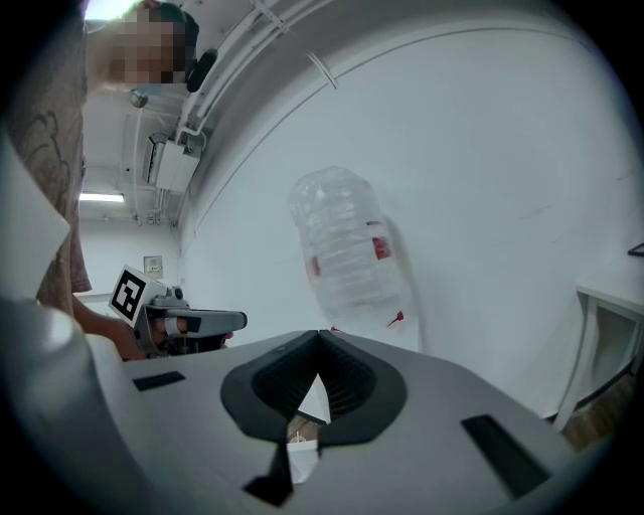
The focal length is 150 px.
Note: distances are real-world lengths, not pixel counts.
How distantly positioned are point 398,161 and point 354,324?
61.1cm

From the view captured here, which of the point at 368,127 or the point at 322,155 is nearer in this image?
the point at 368,127

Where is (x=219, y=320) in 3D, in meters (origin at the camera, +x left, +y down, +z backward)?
(0.132, 0.085, -0.167)

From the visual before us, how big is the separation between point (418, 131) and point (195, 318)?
0.847 meters

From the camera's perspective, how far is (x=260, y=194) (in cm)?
98.8

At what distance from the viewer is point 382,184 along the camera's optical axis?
0.550 m

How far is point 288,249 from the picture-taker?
834 millimetres

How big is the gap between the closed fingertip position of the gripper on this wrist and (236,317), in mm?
135

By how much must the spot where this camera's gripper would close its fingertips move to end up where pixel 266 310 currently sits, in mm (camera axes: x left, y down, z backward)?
(368, 326, -862)

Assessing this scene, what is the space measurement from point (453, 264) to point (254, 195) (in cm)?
121.8

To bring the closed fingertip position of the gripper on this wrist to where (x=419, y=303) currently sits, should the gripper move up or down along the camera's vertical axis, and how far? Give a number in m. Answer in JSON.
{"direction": "down", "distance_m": 0.124}

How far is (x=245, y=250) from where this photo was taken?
1097 mm

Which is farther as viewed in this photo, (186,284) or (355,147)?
(186,284)

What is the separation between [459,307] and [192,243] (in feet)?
10.472

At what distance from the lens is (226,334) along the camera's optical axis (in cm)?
18.4

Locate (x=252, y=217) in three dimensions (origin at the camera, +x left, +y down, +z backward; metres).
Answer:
(0.506, -0.270, -1.040)

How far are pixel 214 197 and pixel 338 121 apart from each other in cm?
157.5

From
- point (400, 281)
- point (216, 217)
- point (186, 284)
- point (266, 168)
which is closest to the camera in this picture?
point (400, 281)

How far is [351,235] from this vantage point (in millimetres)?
367

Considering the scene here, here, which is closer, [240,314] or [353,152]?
[240,314]

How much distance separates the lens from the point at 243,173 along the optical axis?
114.1 centimetres

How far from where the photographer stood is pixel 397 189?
0.519m

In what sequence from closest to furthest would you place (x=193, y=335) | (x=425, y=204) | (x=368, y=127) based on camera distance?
(x=193, y=335), (x=425, y=204), (x=368, y=127)

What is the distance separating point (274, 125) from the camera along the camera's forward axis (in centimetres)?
92.5

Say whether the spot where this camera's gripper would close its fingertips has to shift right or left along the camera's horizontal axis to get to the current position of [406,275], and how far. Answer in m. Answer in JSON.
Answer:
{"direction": "right", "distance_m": 0.317}

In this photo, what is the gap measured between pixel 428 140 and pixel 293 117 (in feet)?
2.853

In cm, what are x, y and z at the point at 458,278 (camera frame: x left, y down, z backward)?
(-46.5, 8.0, -41.2)
